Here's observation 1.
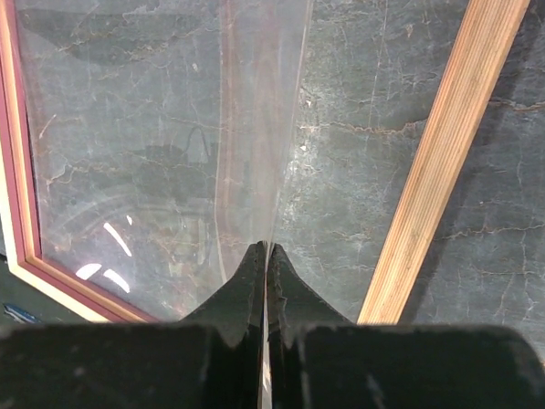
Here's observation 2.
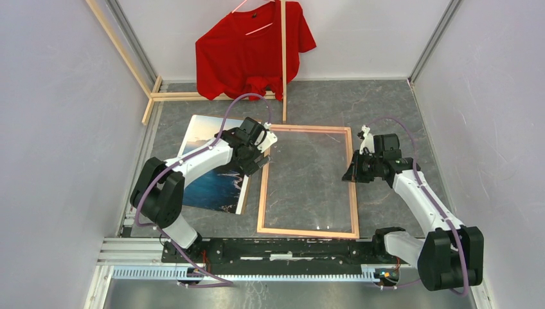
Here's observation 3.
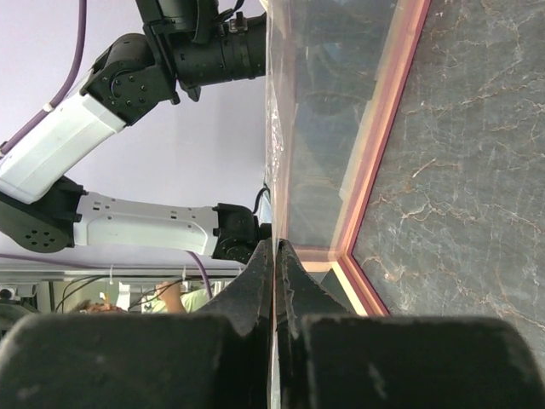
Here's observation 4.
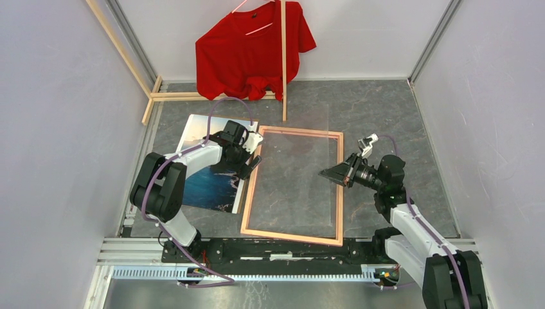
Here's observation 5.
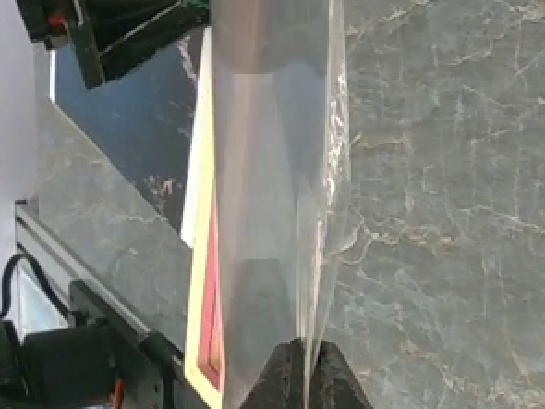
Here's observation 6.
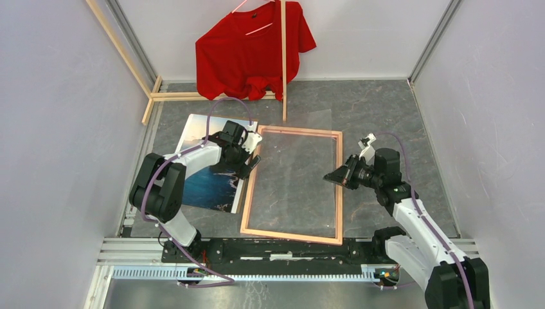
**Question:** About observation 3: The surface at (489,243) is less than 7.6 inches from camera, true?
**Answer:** No

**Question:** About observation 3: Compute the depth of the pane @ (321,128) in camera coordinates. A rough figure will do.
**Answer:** Approximately 16 inches

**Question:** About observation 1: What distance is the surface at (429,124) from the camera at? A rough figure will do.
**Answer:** Approximately 7 inches

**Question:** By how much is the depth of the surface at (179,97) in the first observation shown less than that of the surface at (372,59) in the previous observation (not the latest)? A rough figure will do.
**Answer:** 3 inches

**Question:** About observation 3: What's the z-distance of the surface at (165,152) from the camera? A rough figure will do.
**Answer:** Approximately 33 inches

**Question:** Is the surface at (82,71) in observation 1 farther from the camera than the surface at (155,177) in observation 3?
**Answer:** No

